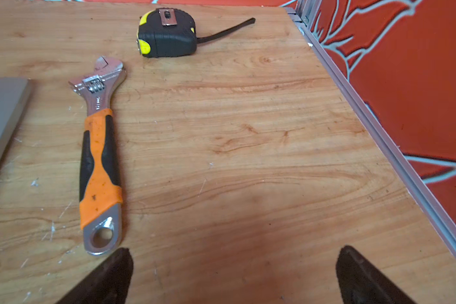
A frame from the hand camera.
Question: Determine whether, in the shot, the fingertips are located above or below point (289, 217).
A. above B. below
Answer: B. below

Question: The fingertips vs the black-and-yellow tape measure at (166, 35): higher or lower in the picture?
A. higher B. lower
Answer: B. lower

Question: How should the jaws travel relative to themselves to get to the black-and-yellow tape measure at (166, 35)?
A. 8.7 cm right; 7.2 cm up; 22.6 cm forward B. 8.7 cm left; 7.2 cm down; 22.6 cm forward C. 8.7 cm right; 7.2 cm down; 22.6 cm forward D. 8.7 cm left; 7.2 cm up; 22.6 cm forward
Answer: D. 8.7 cm left; 7.2 cm up; 22.6 cm forward

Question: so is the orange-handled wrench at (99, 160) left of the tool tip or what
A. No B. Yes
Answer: B. Yes

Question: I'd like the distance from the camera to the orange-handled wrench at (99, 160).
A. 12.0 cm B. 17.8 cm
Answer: B. 17.8 cm

